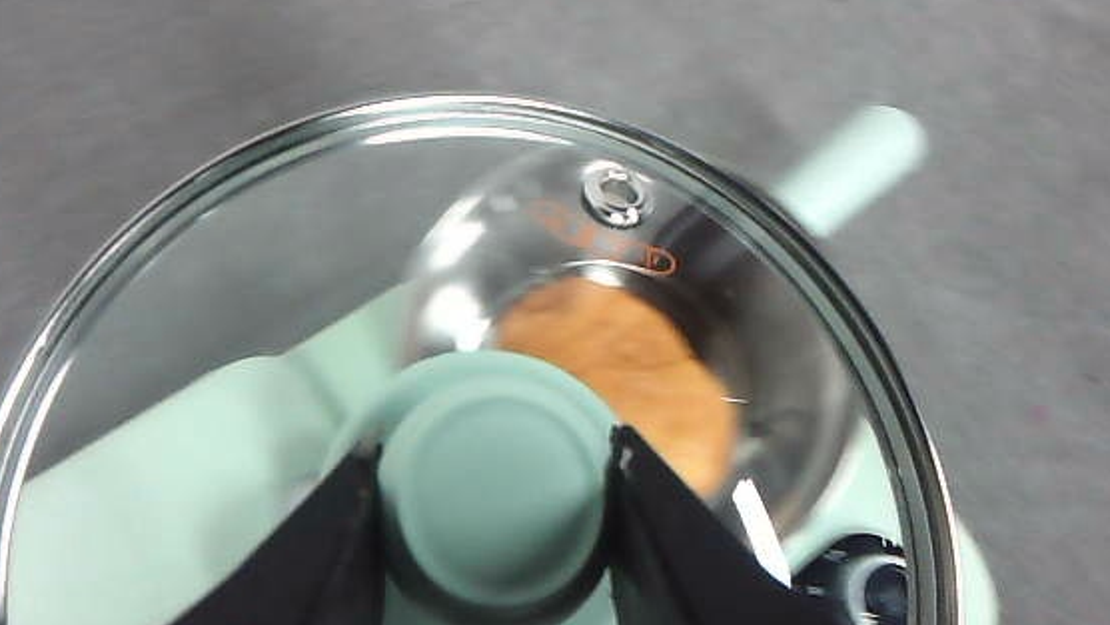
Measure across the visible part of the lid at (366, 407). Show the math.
True size ≈ 15.1 cm
Edge pixels: (2, 404), (915, 414)
Apparent size = √((915 − 2)² + (414 − 404)²) = 913 px
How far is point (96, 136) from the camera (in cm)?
48.4
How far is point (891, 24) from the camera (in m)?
0.538
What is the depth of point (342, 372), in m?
0.352
